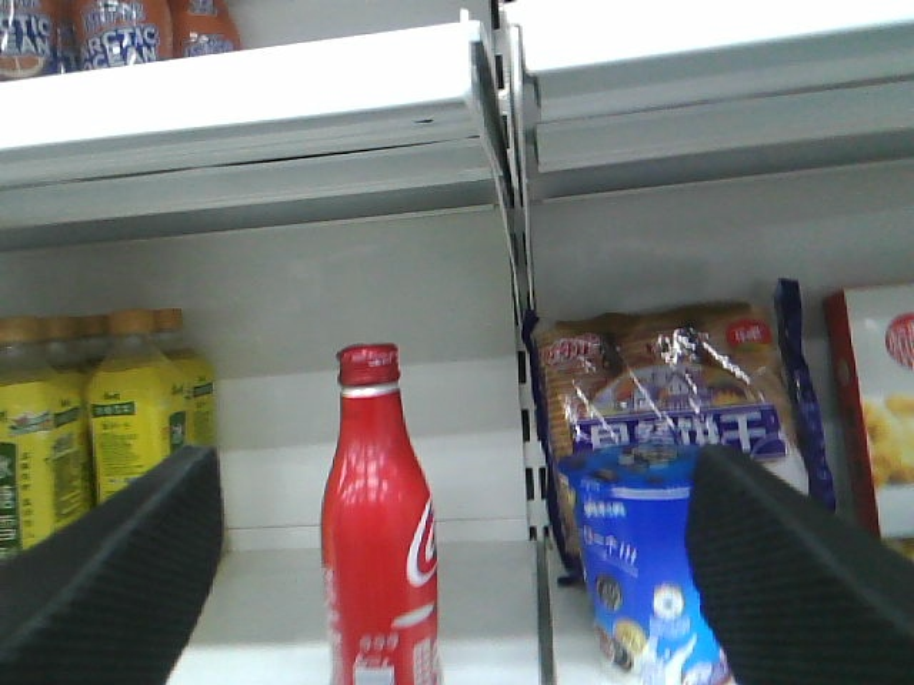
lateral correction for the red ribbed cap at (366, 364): left
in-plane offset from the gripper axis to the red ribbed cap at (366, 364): left: 4 cm, down: 6 cm
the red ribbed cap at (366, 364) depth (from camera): 32 cm
